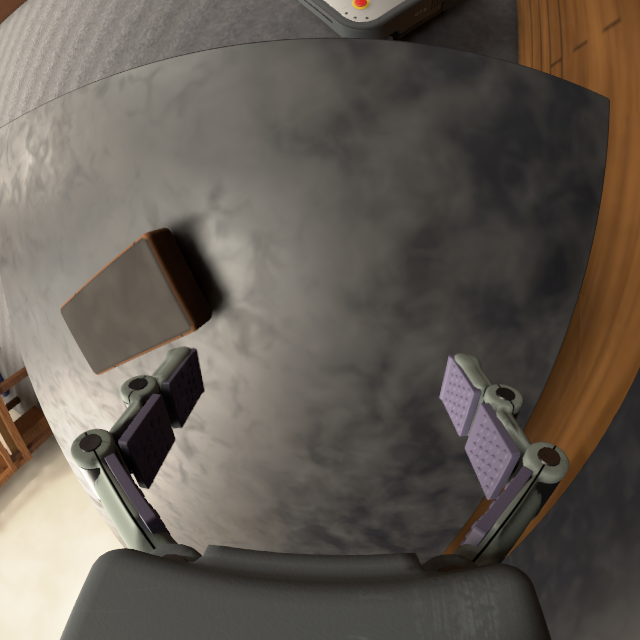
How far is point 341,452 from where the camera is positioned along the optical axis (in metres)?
0.28

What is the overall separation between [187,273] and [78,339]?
0.15 meters

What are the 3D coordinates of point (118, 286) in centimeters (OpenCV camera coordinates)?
(-15.5, -2.6, 22.2)

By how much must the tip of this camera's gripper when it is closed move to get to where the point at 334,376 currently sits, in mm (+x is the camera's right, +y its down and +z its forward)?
(10, 19, 106)

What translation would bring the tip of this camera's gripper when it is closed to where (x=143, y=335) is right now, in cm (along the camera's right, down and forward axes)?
(-13.9, -1.1, 9.6)

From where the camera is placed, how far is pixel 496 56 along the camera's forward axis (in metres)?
0.75

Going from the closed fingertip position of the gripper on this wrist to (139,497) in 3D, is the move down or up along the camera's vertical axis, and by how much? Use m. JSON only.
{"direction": "down", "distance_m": 0.020}

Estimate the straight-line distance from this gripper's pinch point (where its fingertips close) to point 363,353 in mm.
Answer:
98

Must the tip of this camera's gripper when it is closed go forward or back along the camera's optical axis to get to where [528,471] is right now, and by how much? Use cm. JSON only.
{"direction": "back", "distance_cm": 6.7}

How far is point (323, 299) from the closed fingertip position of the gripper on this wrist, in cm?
9.2

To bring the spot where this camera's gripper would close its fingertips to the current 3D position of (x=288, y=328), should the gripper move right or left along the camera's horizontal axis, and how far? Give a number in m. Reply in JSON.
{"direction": "left", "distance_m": 0.024}

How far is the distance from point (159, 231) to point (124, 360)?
0.397 feet

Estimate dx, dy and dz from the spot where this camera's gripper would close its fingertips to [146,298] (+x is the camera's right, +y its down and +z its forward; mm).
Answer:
(-128, -39, 81)

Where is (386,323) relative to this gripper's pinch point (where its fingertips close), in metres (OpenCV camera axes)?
(0.044, -0.021, 0.081)

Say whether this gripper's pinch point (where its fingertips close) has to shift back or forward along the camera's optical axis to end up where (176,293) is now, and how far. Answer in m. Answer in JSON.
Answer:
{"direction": "forward", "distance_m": 0.076}

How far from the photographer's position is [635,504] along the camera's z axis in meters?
0.13

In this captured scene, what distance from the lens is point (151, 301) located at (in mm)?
219

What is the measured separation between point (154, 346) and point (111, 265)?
0.07m

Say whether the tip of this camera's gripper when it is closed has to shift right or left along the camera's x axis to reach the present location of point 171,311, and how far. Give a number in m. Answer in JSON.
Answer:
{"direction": "left", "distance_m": 0.106}

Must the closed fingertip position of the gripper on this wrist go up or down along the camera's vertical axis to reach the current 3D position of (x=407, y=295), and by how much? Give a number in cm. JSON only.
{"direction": "up", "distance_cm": 3.9}
